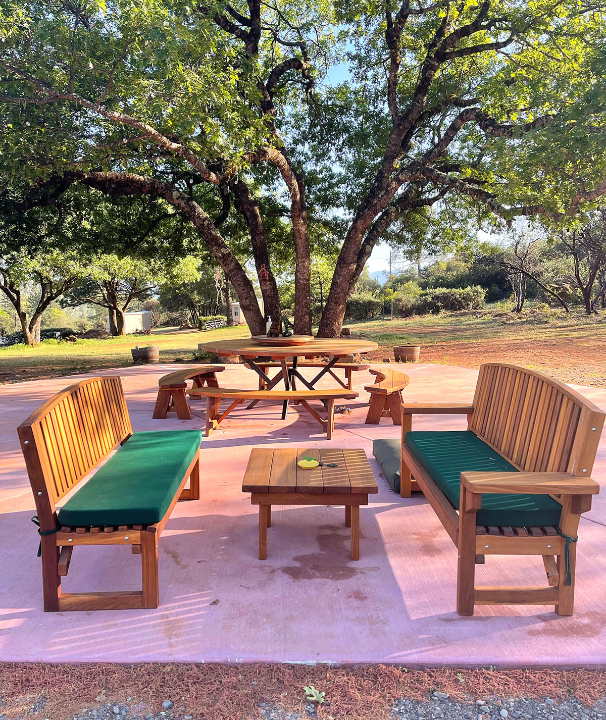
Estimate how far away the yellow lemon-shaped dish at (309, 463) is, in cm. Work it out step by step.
Edges: (297, 463), (319, 463)
True size ≈ 13.0 cm
Size in pixels = 319 - 297 = 22 px
Focal length ≈ 500 px
Depth = focal length · true size / size in pixels = 500 · 13.0 / 22 = 295.5 cm
